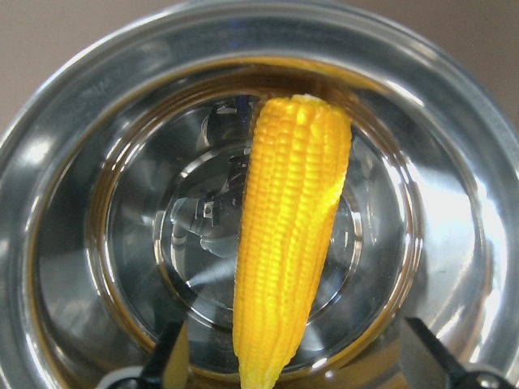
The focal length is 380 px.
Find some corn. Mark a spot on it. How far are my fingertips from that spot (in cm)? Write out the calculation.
Where the fingertips would meet: pixel (290, 330), depth ≈ 16.0 cm
Corn: pixel (302, 141), depth ≈ 17.7 cm
Ahead = object depth - fingertip depth = 17.7 - 16.0 = 1.7 cm
Right of the fingertips ≈ 0.7 cm
Down from the fingertips ≈ -8.3 cm
Distance = √(ahead² + right² + down²) = √(1.7² + 0.7² + (-8.3)²) = 8.5 cm
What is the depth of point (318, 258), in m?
0.197
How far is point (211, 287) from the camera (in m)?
0.251
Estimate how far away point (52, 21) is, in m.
0.245
